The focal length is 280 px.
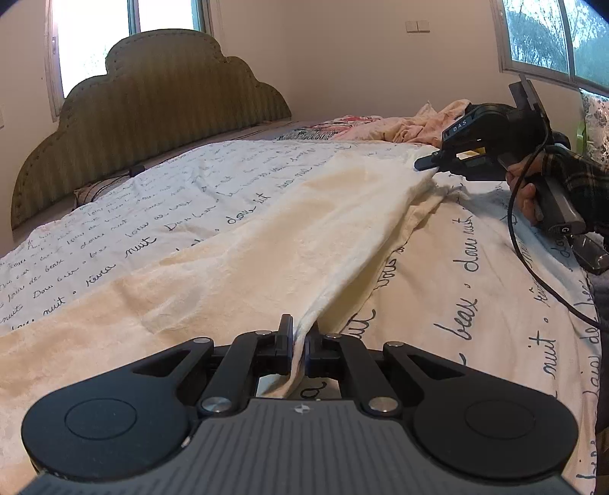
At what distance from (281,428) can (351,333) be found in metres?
0.109

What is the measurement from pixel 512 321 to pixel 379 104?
2.092 meters

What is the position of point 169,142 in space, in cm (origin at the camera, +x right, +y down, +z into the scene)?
(-74.3, -64.4, 140.1)

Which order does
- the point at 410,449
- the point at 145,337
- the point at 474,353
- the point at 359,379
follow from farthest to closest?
1. the point at 145,337
2. the point at 474,353
3. the point at 359,379
4. the point at 410,449

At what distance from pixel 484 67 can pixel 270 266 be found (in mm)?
1997

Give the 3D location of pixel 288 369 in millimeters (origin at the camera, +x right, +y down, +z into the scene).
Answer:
(-5, 42, 100)

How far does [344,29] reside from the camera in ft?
5.277

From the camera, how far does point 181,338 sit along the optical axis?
155 millimetres

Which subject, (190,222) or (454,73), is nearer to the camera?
(190,222)

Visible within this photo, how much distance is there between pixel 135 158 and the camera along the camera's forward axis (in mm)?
1249

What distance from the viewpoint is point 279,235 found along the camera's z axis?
0.231 meters

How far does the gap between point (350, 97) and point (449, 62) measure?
81.5cm

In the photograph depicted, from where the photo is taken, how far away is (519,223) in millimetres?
232

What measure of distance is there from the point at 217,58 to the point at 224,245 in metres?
1.857

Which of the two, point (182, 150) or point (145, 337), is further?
point (182, 150)

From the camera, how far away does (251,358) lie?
3.27 inches

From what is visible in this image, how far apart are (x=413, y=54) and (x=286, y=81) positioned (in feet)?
3.566

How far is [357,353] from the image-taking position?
8.9cm

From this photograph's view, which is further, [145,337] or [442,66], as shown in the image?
[442,66]

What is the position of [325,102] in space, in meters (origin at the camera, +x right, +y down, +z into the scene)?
(0.194, -1.239, 2.053)

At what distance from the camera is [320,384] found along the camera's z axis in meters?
0.131

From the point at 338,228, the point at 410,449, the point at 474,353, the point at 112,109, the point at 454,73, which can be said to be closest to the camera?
the point at 410,449

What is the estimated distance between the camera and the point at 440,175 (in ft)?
1.197
